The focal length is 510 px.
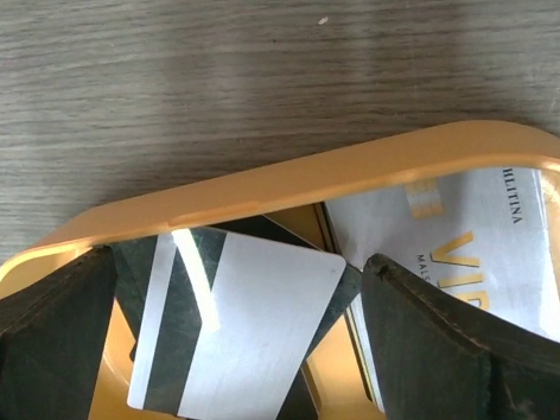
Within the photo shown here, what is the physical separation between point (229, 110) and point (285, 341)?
7.6 cm

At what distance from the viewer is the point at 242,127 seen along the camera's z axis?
6.28 inches

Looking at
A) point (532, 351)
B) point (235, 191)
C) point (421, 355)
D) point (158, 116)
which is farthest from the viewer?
point (158, 116)

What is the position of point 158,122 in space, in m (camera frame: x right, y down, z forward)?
(-0.040, -0.029, 0.165)

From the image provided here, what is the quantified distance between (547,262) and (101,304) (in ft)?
0.40

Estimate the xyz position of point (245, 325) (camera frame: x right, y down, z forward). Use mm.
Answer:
(-12, 37, 166)

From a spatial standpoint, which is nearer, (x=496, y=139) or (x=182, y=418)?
(x=496, y=139)

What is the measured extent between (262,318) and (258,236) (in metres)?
0.03

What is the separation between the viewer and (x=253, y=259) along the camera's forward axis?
15.4 cm

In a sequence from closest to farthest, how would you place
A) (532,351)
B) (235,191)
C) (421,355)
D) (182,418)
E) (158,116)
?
(532,351) → (421,355) → (235,191) → (158,116) → (182,418)

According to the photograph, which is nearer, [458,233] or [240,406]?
[458,233]

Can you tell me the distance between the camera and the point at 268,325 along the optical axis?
16.5cm

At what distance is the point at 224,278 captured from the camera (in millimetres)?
158

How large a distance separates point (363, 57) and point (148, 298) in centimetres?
10.0

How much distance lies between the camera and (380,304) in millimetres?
134

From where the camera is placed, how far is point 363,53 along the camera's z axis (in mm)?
144

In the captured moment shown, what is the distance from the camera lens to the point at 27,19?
0.16 metres

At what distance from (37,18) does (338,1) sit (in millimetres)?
97

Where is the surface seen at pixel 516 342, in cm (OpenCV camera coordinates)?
(3.8, 2.1, 8.6)

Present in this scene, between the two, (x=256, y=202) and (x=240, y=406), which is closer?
(x=256, y=202)

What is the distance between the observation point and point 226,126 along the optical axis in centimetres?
16.1

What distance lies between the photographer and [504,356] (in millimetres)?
77

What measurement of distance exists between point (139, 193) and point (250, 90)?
5.5 cm
